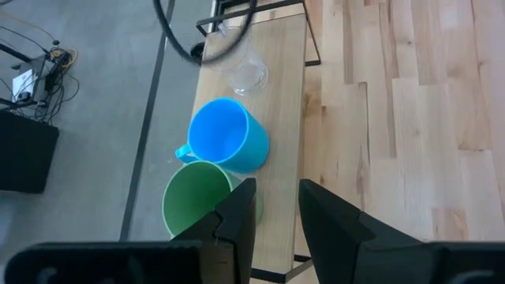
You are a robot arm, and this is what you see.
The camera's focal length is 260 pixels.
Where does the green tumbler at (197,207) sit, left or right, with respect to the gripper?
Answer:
left
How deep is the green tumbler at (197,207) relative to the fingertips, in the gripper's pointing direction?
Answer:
approximately 17.1 cm
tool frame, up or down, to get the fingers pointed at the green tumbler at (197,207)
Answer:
down
